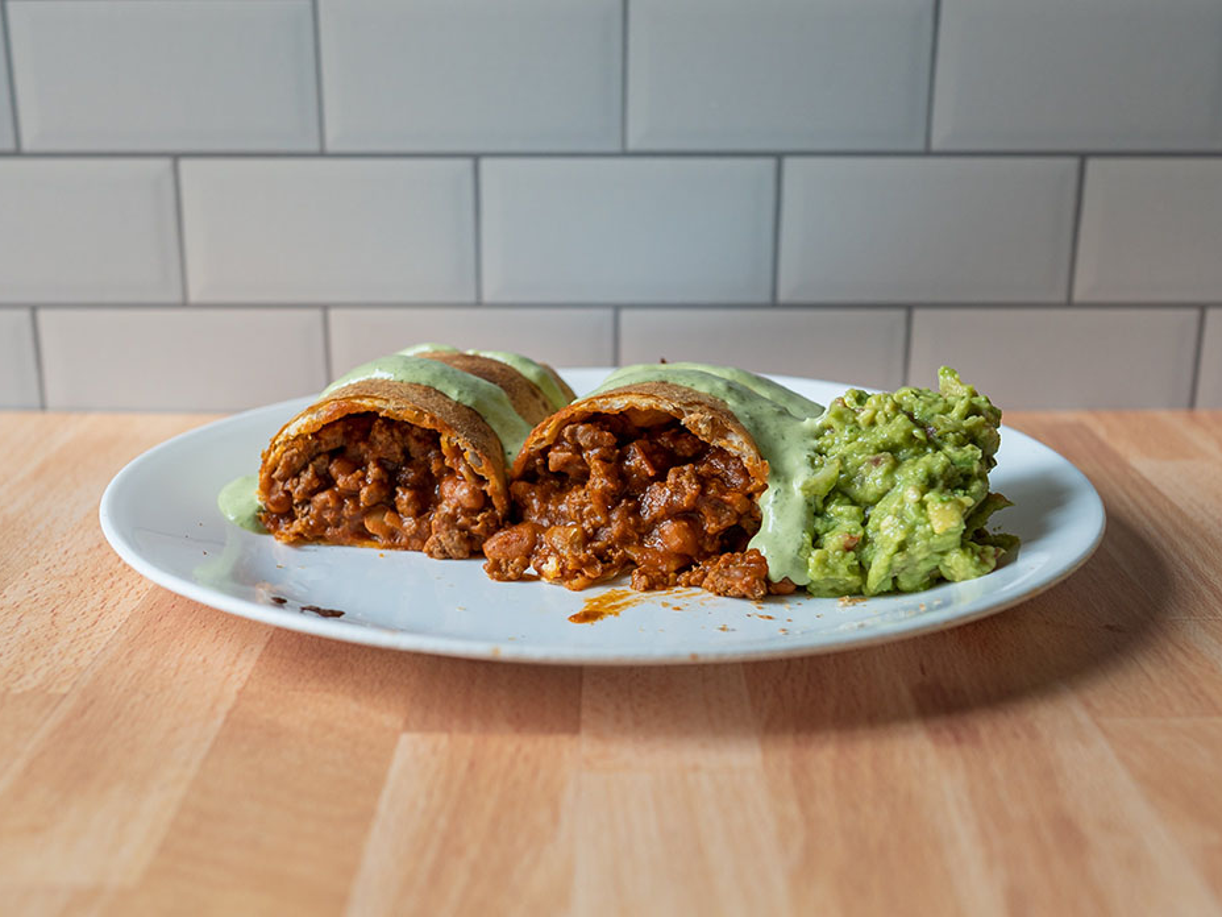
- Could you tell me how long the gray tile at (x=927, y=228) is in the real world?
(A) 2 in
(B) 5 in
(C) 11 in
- (B) 5 in
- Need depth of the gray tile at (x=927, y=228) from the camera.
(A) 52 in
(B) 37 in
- (B) 37 in
